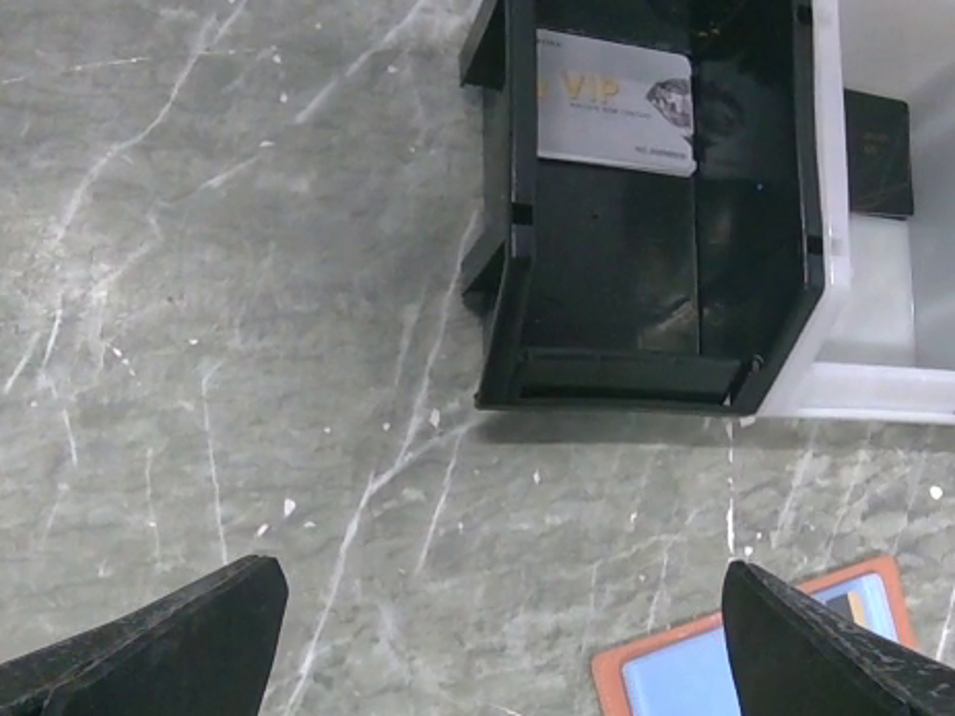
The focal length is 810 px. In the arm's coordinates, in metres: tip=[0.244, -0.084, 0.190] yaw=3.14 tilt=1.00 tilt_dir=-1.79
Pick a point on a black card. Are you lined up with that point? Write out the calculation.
Black card: pixel (877, 155)
Going straight down, the gripper lands at: (398, 569)
Offset right in the image ≈ 0.231 m
Offset up in the image ≈ 0.203 m
Image right, in the arm's axes = (cos(yaw), sin(yaw)) = (cos(3.14), sin(3.14)) = (-1.000, 0.002)
Image up, in the arm's axes = (-sin(yaw), cos(yaw)) = (-0.002, -1.000)
Move = offset right · image right + offset up · image up = 0.231 · (-1.000, 0.002) + 0.203 · (-0.002, -1.000) = (-0.231, -0.203) m
New position = tip + move = (0.244, -0.084) + (-0.231, -0.203) = (0.013, -0.287) m
Distance to move = √((-0.231)² + (-0.203)²) = 0.308 m
Lined up (within 0.02 m)? 0.308 ≥ 0.02, so no
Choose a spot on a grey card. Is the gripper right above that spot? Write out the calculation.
Grey card: pixel (617, 100)
Going straight down, the gripper lands at: (398, 569)
Offset right in the image ≈ 0.091 m
Offset up in the image ≈ 0.205 m
Image right, in the arm's axes = (cos(yaw), sin(yaw)) = (cos(3.14), sin(3.14)) = (-1.000, 0.002)
Image up, in the arm's axes = (-sin(yaw), cos(yaw)) = (-0.002, -1.000)
Move = offset right · image right + offset up · image up = 0.091 · (-1.000, 0.002) + 0.205 · (-0.002, -1.000) = (-0.091, -0.205) m
New position = tip + move = (0.244, -0.084) + (-0.091, -0.205) = (0.153, -0.289) m
Distance to move = √((-0.091)² + (-0.205)²) = 0.224 m
Lined up (within 0.02 m)? 0.224 ≥ 0.02, so no
